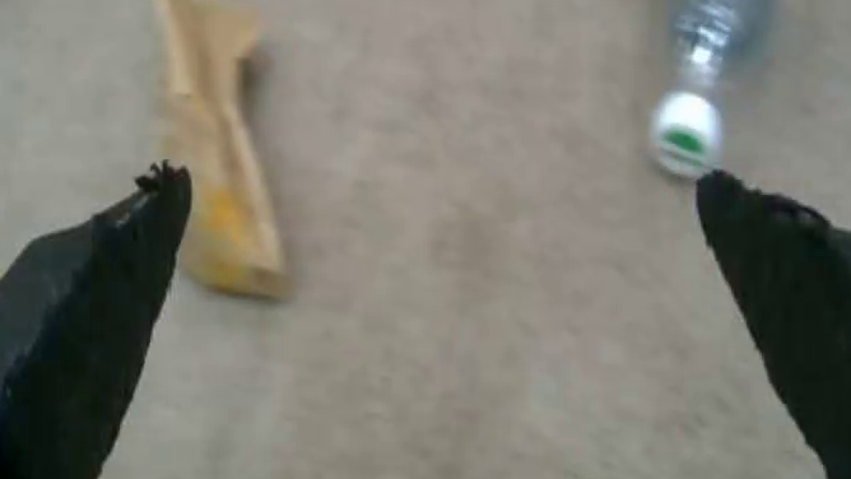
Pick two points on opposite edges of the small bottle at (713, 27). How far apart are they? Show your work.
True span ≈ 5.3 cm
Edge pixels: (673, 18), (760, 38)
Span in pixels = sqrt((760 - 673)^2 + (38 - 18)^2) = 89 px
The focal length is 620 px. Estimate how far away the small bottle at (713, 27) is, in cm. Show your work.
Distance = focal length * true span / span in pixels = 620 * 5.3 / 89 = 36.9 cm
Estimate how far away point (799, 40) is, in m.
0.408
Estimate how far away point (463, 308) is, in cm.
32.9
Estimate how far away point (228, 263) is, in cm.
34.0
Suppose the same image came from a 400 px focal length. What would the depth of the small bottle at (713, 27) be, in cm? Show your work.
Distance = focal length * true span / span in pixels = 400 * 5.3 / 89 = 23.8 cm
